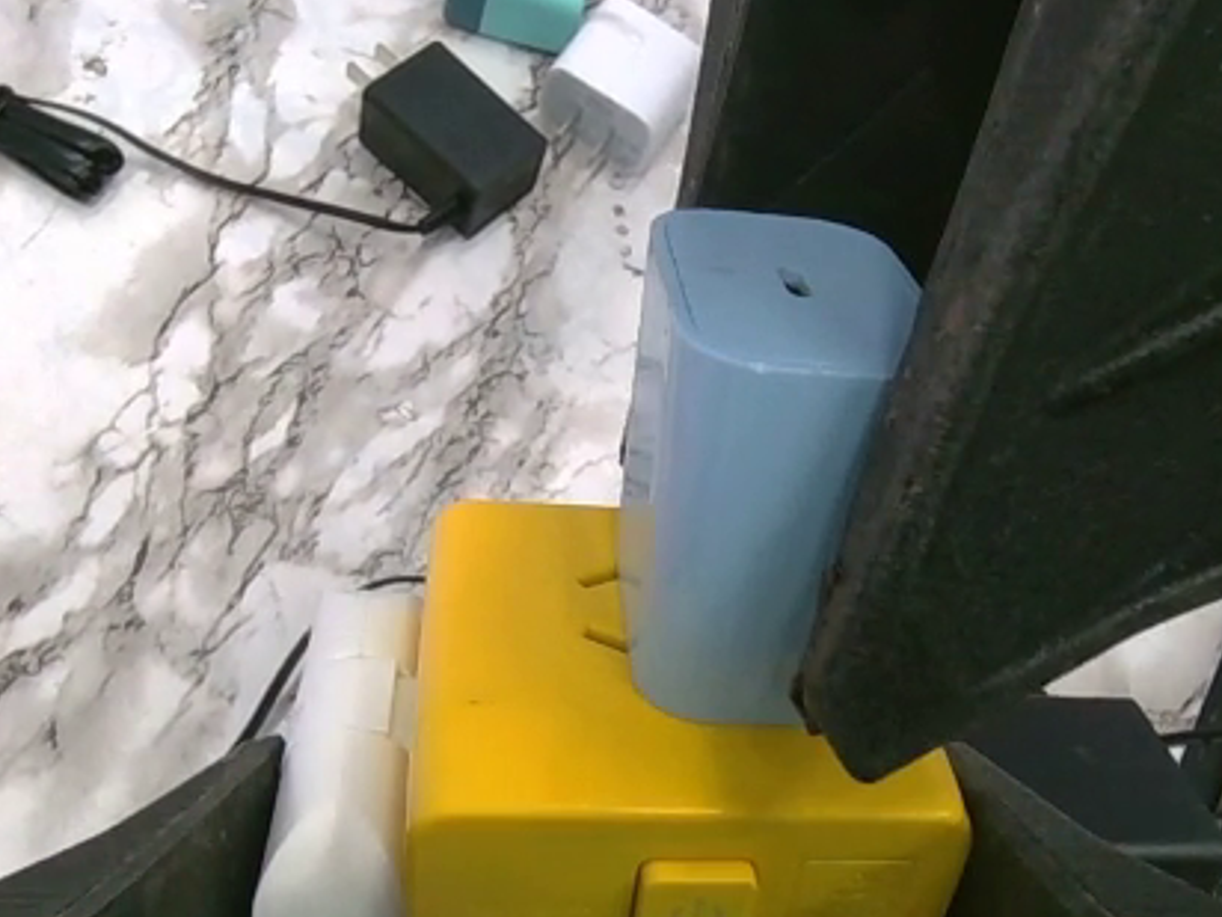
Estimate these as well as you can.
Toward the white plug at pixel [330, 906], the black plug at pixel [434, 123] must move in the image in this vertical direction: down.
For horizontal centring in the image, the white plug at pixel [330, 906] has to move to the right.
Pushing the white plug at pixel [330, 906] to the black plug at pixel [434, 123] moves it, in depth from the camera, farther
